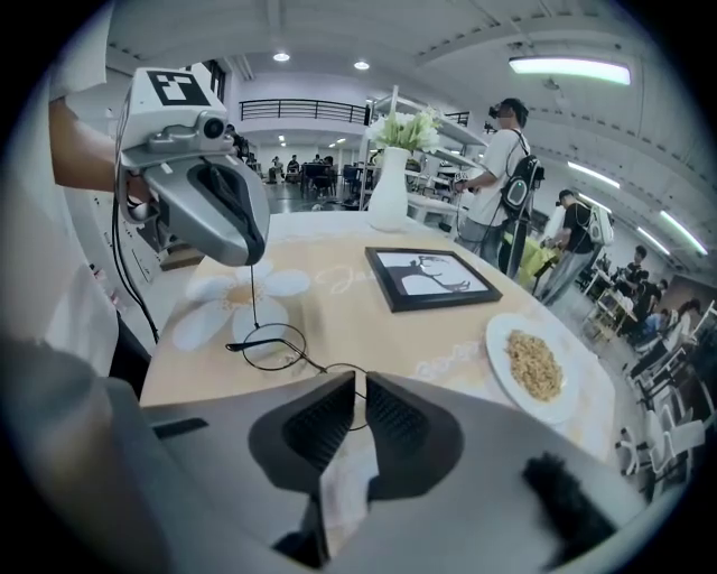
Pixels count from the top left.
From where the picture was taken, the tan tablecloth located at (335,302) is about 20.3 centimeters away.
A string stretched from pixel (251,352) to the tan tablecloth located at (335,302) would measure 10.7 centimeters.
As for pixel (273,288) and pixel (251,352), the farther away is pixel (273,288).
